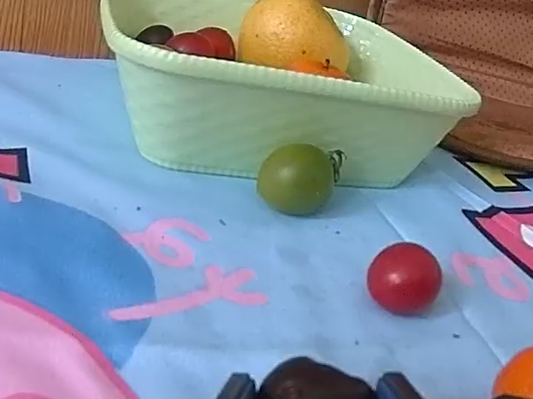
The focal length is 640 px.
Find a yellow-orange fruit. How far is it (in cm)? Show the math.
Pixel: (292, 31)
Opposite edges: (240, 26), (339, 31)
Span in the image = √((339 - 240)² + (31 - 26)²) = 99 px
True span ≈ 5.5 cm
Distance from the camera = focal length · true span / span in the image = 640 · 5.5 / 99 = 35.6 cm
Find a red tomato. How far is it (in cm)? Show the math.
Pixel: (401, 278)
Opposite edges: (378, 252), (431, 306)
Span in the image = √((431 - 378)² + (306 - 252)²) = 76 px
True span ≈ 2.6 cm
Distance from the camera = focal length · true span / span in the image = 640 · 2.6 / 76 = 21.9 cm
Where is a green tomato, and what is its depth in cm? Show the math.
Pixel: (294, 178)
Opposite edges: (259, 168), (334, 189)
Span in the image = √((334 - 259)² + (189 - 168)²) = 78 px
True span ≈ 3.1 cm
Distance from the camera = focal length · true span / span in the image = 640 · 3.1 / 78 = 25.4 cm
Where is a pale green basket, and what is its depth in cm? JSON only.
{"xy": [224, 115], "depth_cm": 24.1}
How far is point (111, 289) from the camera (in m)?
0.188
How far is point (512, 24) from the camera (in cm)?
49.3
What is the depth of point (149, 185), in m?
0.243
